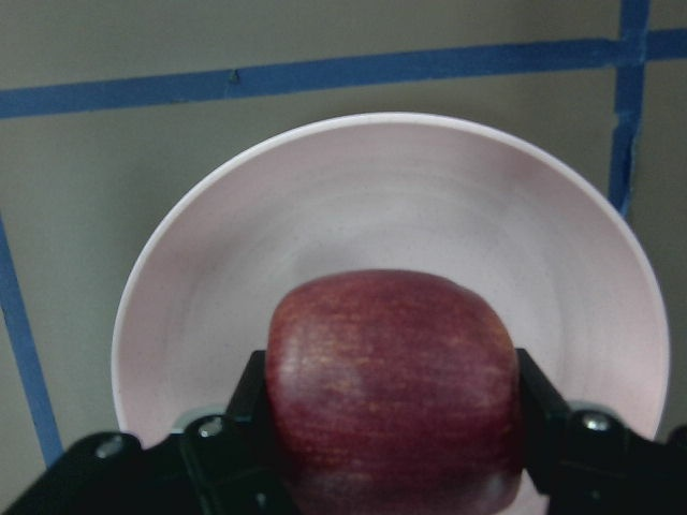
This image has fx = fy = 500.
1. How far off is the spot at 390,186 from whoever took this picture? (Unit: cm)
That's 17.9cm.
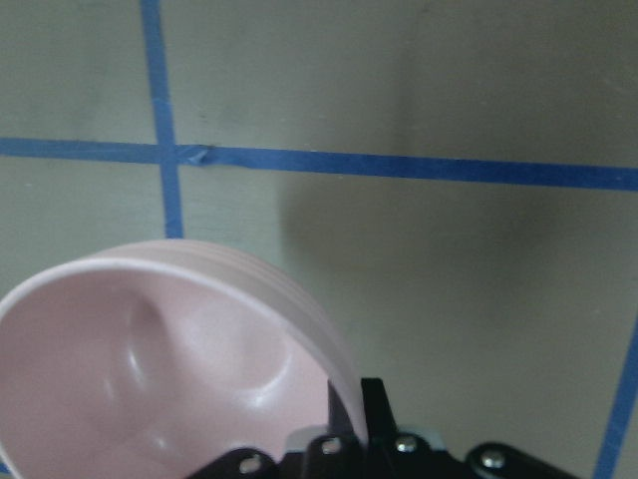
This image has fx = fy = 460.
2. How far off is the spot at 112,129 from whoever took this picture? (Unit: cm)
That's 23.3cm.
